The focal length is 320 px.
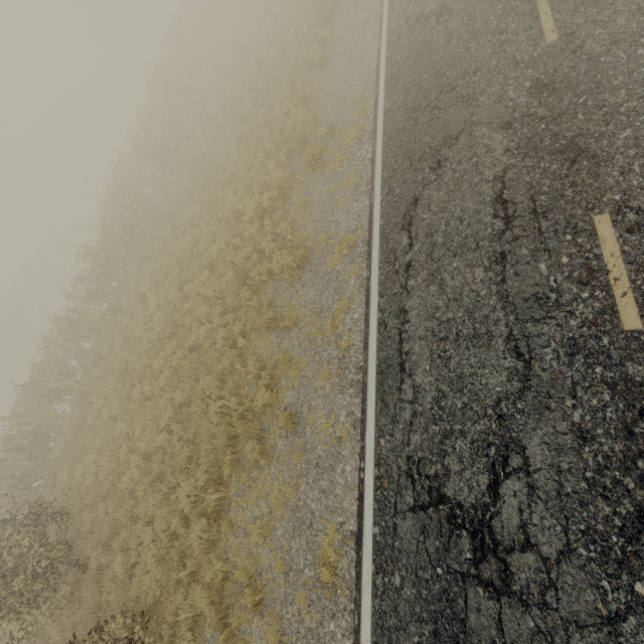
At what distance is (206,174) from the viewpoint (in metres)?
13.9

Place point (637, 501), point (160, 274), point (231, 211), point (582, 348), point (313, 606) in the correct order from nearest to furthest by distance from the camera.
1. point (637, 501)
2. point (582, 348)
3. point (313, 606)
4. point (231, 211)
5. point (160, 274)

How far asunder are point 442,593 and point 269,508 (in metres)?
3.43

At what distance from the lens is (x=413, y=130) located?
24.7ft

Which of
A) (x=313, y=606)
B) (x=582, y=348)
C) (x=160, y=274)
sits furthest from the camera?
(x=160, y=274)

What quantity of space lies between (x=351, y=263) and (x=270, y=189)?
4.27 m

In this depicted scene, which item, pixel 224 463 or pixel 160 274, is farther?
pixel 160 274

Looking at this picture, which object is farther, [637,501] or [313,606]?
[313,606]

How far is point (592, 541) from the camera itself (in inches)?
141

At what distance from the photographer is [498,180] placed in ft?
18.9

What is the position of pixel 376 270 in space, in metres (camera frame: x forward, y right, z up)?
(6.76, 1.15, 1.09)

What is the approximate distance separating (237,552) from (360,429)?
3.66 m

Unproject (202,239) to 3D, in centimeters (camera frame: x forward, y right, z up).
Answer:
(1142, -423, 291)

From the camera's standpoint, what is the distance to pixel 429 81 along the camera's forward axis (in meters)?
7.78

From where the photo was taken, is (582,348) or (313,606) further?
(313,606)

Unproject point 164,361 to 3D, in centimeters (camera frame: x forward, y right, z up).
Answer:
(1102, -539, -136)

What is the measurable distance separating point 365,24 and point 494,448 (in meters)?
13.4

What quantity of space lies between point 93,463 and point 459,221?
12.6m

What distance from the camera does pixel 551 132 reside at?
550 cm

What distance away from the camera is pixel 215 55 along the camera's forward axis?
1838cm

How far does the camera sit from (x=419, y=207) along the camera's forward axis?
663 cm

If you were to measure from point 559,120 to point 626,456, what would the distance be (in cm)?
533

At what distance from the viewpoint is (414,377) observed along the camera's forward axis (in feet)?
17.9
